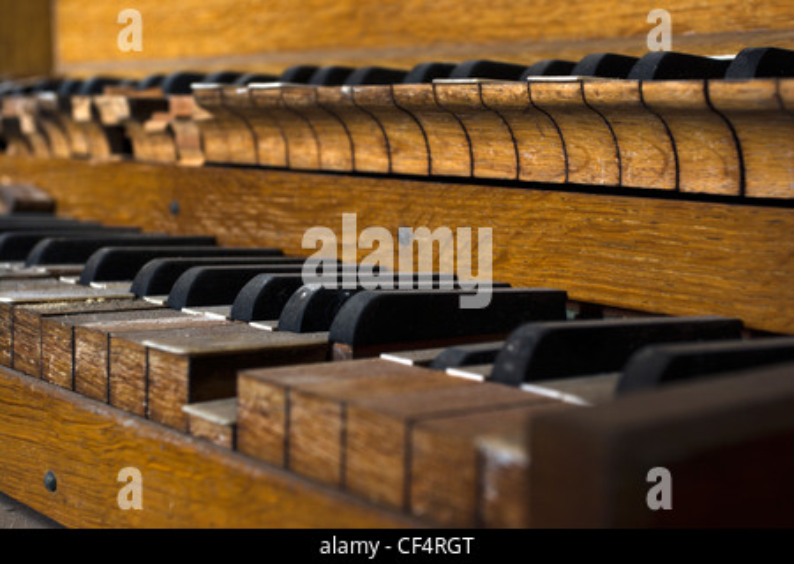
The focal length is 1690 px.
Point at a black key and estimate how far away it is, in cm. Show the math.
Pixel: (595, 344)
Edges: (494, 363), (740, 321)
Size in pixels = sqrt((740 - 494)^2 + (363 - 321)^2) = 250 px
True size ≈ 6.2 cm
Distance = focal length * true size / size in pixels = 1690 * 6.2 / 250 = 41.9 cm
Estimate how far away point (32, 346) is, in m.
0.512
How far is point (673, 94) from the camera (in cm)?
46.3
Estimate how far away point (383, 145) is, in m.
0.599
